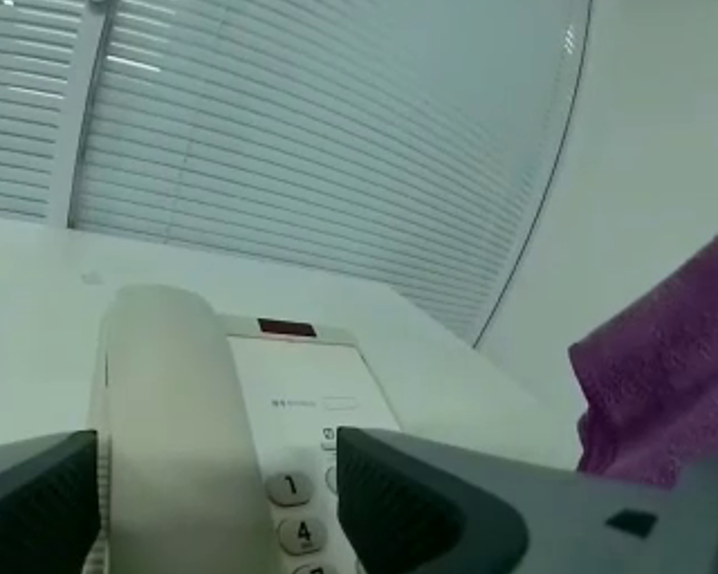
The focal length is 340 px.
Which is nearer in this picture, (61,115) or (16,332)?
(16,332)

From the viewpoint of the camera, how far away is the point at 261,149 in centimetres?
49.3

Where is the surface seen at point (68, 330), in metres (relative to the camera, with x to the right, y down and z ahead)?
(-0.220, 0.039, 0.198)

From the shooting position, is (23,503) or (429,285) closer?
(23,503)

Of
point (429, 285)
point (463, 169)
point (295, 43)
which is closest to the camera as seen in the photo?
point (295, 43)

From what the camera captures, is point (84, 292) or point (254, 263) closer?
point (84, 292)

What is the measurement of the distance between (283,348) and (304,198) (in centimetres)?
42.4

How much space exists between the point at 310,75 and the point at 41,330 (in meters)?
0.512

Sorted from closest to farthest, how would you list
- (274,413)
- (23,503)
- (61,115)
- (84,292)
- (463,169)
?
(23,503) < (274,413) < (84,292) < (61,115) < (463,169)

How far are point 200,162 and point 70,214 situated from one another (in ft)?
0.704

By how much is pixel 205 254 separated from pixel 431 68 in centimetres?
53.9

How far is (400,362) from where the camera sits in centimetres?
41.4

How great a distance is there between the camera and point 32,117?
0.888 feet

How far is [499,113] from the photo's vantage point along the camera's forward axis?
0.737m

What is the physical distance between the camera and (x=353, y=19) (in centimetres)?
47.8

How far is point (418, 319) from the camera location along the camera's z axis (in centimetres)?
59.8

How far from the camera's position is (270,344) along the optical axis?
19.1cm

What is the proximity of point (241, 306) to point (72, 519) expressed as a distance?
1.101 feet

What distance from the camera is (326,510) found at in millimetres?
134

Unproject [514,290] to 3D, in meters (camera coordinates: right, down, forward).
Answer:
(0.439, 0.012, 0.990)

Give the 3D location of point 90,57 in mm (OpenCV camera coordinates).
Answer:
(-314, -301, 281)

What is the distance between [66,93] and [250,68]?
0.268 metres

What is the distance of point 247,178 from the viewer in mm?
502
